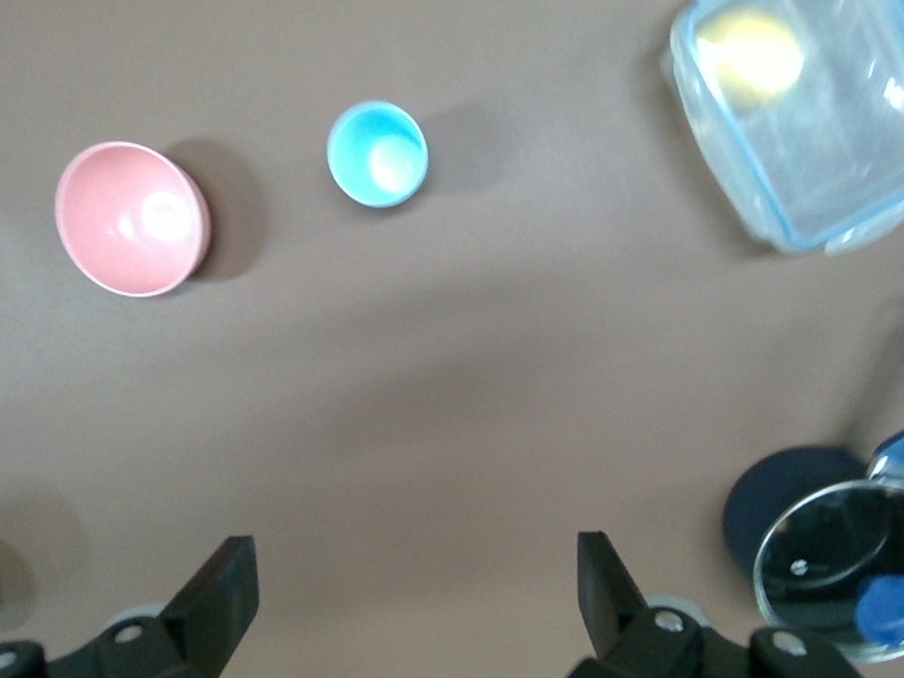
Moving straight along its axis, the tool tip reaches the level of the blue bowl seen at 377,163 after 359 mm.
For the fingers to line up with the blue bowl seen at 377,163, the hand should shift 57 mm to the left.
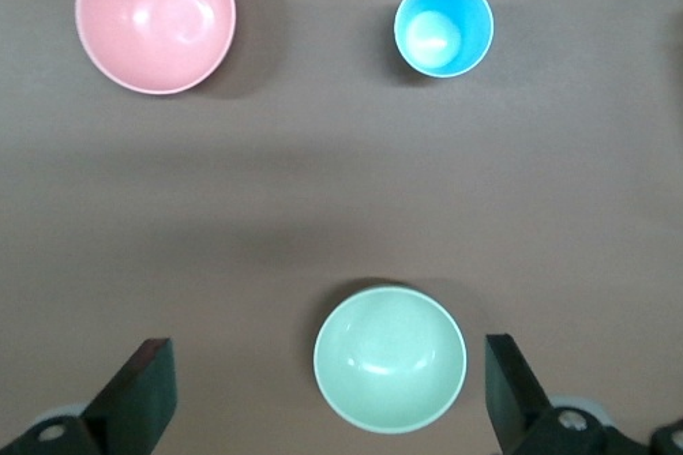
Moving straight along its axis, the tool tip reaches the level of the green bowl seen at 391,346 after 328 mm.
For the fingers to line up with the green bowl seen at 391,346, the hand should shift 39 mm to the right.
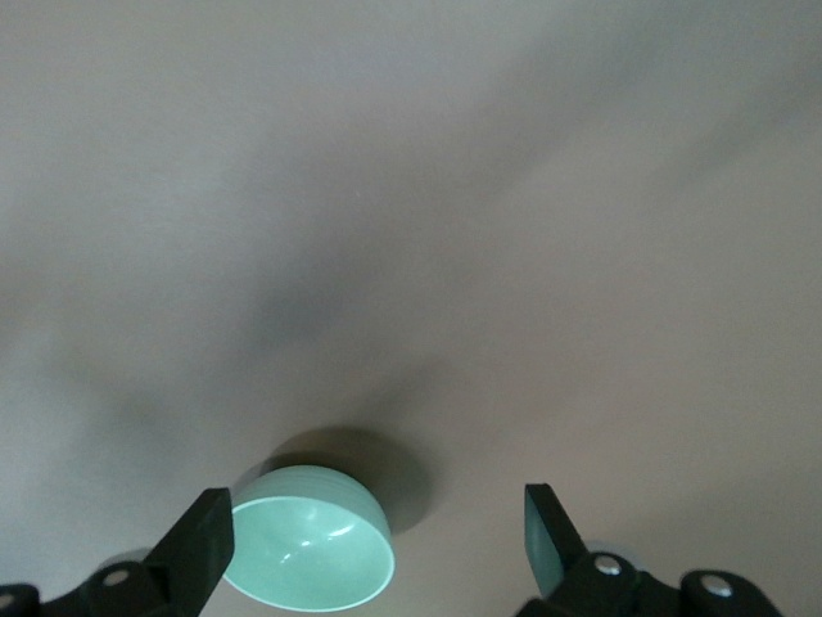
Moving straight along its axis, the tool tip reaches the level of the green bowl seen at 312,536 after 217 mm.
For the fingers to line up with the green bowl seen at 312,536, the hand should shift 68 mm to the left.
